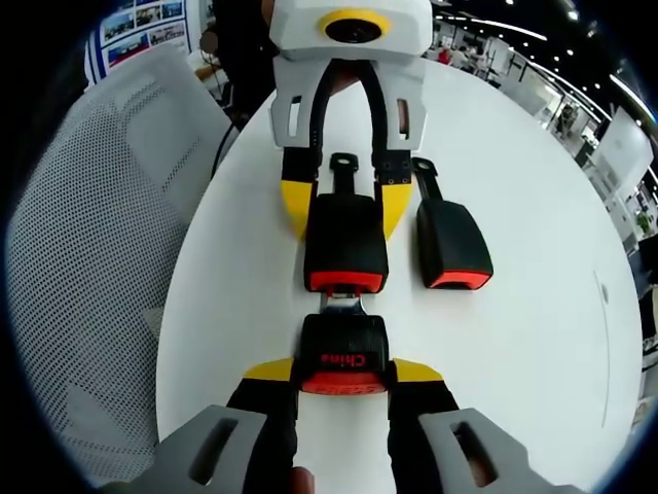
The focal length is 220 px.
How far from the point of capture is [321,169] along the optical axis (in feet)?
0.72

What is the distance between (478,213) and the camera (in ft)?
0.66

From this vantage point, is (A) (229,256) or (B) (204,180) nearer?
(A) (229,256)

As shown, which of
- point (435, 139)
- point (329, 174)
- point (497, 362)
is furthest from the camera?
point (435, 139)

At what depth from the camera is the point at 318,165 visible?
0.14m

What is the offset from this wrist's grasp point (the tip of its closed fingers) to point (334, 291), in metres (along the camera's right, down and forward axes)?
(-0.005, -0.037, 0.018)

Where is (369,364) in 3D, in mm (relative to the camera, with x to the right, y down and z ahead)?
(18, 58, 104)

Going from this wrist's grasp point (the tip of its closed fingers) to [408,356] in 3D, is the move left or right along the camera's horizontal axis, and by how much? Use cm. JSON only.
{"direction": "right", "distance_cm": 4.7}

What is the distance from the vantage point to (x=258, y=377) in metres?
0.08

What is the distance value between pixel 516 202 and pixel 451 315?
21.4cm

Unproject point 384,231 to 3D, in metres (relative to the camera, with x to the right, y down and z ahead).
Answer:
(0.035, -0.018, 0.158)

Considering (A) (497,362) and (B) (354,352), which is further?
(A) (497,362)

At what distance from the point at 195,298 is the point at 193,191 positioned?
0.448 ft

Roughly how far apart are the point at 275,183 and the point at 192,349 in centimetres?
17.1

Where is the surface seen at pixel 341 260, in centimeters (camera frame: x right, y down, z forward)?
(0.4, 0.4, 13.4)

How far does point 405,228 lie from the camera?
0.18m

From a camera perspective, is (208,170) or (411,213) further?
(208,170)

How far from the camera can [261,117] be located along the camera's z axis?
0.29m

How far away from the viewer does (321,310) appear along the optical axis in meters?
0.15

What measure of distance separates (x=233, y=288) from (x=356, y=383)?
0.367 feet

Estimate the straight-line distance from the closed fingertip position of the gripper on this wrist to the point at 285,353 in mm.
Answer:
39

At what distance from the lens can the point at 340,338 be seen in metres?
0.11

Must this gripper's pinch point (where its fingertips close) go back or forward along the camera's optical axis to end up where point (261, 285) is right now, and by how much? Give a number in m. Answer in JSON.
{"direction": "forward", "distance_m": 0.031}

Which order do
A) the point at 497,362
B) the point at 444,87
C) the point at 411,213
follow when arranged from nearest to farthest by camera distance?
1. the point at 497,362
2. the point at 411,213
3. the point at 444,87

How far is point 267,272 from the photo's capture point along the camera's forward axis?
0.16 meters

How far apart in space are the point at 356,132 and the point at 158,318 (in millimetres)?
321

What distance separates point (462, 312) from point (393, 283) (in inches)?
2.49
